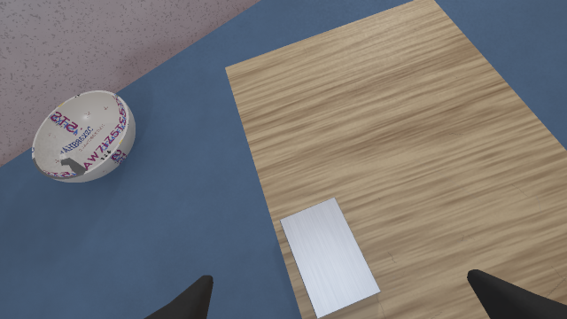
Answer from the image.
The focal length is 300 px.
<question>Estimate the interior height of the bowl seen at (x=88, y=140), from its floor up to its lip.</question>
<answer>Roughly 3.4 centimeters</answer>
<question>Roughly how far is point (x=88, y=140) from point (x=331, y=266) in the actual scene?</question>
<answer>Roughly 30.4 centimeters</answer>
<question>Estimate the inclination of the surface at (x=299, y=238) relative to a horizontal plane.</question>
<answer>Roughly 0°</answer>
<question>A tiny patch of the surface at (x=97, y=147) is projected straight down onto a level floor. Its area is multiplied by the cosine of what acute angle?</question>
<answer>Roughly 0°</answer>
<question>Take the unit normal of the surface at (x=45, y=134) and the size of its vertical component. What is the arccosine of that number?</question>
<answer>Roughly 82°</answer>
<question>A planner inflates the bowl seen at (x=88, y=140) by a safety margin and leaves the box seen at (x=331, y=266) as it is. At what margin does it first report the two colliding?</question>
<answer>Roughly 17.2 centimeters</answer>
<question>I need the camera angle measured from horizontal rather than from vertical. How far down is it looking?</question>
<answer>Roughly 63°</answer>
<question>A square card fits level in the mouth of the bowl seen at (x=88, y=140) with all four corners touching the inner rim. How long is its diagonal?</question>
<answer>Roughly 10.1 centimeters</answer>
